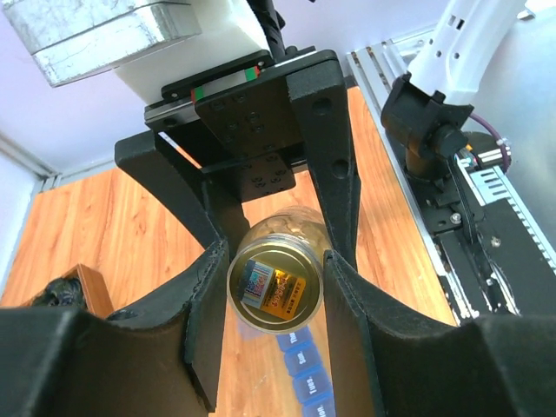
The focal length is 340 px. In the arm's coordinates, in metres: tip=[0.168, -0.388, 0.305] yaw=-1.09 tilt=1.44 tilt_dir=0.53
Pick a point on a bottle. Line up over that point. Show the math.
Bottle: pixel (274, 273)
Going straight down, the gripper lands at: (281, 253)
Gap right in the picture ~ 0.000 m
Gap up in the picture ~ -0.013 m
Picture right, in the arm's axes = (cos(yaw), sin(yaw)) = (cos(-1.09), sin(-1.09)) = (0.462, -0.887)
Picture up, in the arm's axes = (-sin(yaw), cos(yaw)) = (0.887, 0.462)
Move = gap right * picture right + gap up * picture up = 0.000 * (0.462, -0.887) + (-0.013) * (0.887, 0.462) = (-0.012, -0.006) m
Goal = tip + move = (0.168, -0.388) + (-0.012, -0.006) = (0.156, -0.394) m
Distance to move = sqrt((-0.012)**2 + (-0.006)**2) = 0.013 m
Already lined up (within 0.02 m)? 0.013 < 0.02, so yes
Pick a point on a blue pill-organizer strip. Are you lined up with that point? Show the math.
Blue pill-organizer strip: pixel (301, 358)
Going straight down, the gripper lands at: (281, 253)
Gap right in the picture ~ -0.066 m (measured parallel to the ground, though from here the point appears right of the landing spot)
Gap up in the picture ~ -0.002 m
Picture right, in the arm's axes = (cos(yaw), sin(yaw)) = (cos(-1.09), sin(-1.09)) = (0.462, -0.887)
Picture up, in the arm's axes = (-sin(yaw), cos(yaw)) = (0.887, 0.462)
Move = gap right * picture right + gap up * picture up = -0.066 * (0.462, -0.887) + (-0.002) * (0.887, 0.462) = (-0.032, 0.058) m
Goal = tip + move = (0.168, -0.388) + (-0.032, 0.058) = (0.136, -0.330) m
Distance to move = sqrt((-0.032)**2 + 0.058**2) = 0.066 m
Lined up (within 0.02 m)? 0.066 >= 0.02, so no
